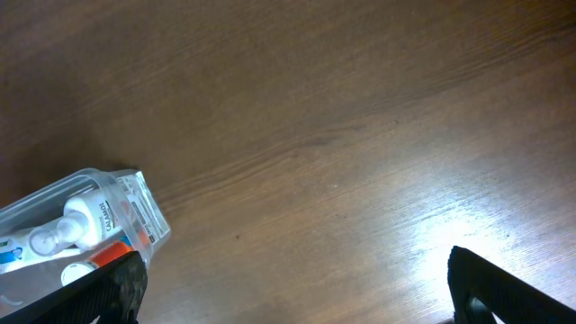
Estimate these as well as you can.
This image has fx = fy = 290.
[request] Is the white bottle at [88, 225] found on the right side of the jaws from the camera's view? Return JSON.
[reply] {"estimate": false}
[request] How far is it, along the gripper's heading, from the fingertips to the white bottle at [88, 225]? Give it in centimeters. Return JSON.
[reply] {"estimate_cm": 18.0}
